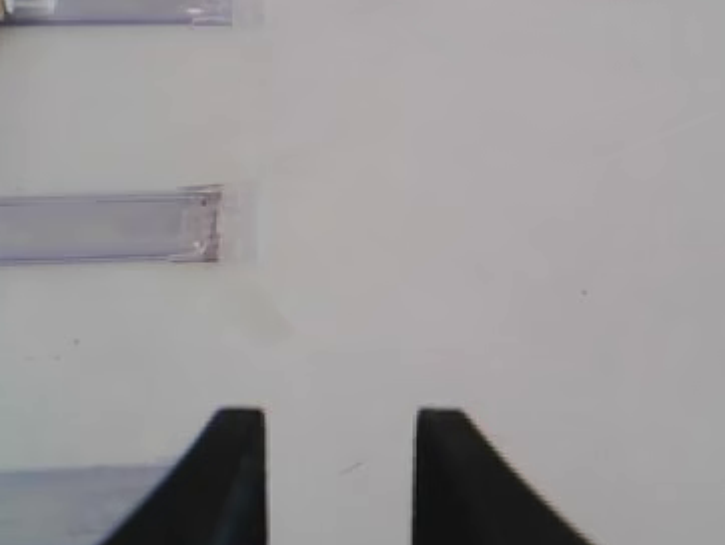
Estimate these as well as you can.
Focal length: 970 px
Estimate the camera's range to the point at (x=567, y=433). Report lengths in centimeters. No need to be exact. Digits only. 33
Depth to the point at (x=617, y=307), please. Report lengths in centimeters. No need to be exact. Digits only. 36
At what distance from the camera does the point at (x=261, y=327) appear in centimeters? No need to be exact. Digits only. 34
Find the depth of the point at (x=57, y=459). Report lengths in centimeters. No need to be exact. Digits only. 31
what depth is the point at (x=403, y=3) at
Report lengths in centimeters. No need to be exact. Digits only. 46
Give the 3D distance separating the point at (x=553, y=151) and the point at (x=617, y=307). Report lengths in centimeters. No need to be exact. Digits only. 8
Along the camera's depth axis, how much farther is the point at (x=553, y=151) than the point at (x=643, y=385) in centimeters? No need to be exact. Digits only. 7
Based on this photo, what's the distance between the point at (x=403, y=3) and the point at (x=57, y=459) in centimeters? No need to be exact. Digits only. 27
